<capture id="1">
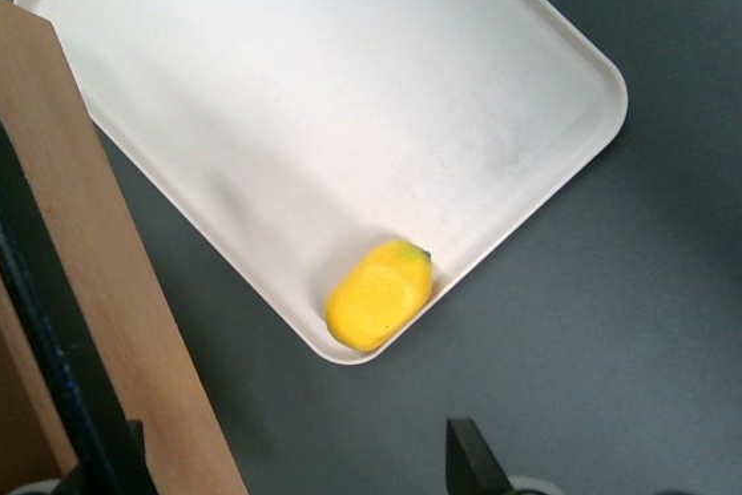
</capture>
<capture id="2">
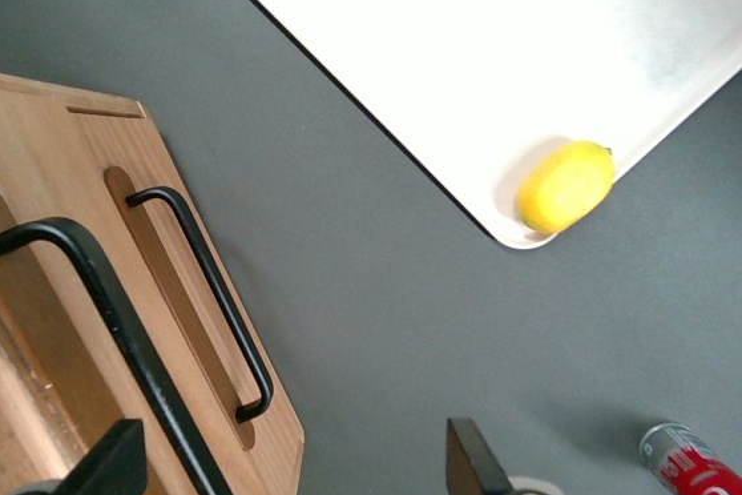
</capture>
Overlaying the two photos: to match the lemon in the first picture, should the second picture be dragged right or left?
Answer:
left
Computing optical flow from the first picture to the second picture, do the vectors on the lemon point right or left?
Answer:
right
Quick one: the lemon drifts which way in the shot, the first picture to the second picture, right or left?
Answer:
right
